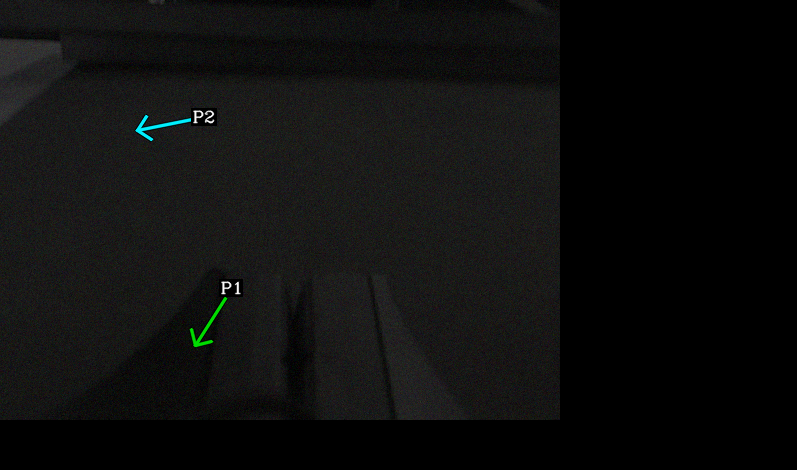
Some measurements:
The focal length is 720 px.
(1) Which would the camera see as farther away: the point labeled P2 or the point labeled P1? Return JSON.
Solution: {"answer": "point labeled P2"}
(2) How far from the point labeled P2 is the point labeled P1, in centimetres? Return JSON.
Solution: {"answer_cm": 65.4}
